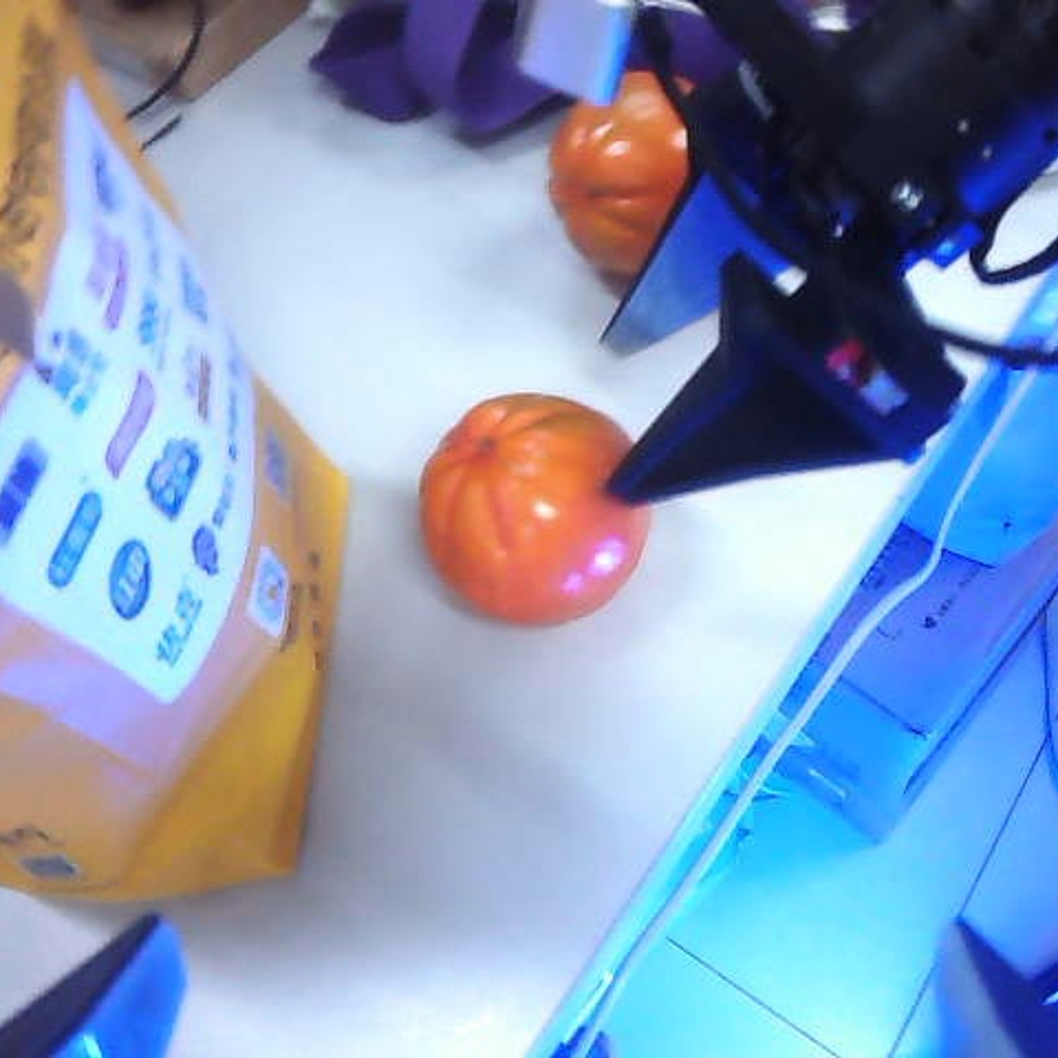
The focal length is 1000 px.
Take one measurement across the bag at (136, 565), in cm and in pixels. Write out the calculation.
Actual span ≈ 20.2 cm
Edges: (136, 148), (136, 898)
Apparent span = 898 − 148 = 750 px
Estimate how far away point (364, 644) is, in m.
0.362
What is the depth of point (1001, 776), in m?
1.056
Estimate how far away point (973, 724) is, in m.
1.084
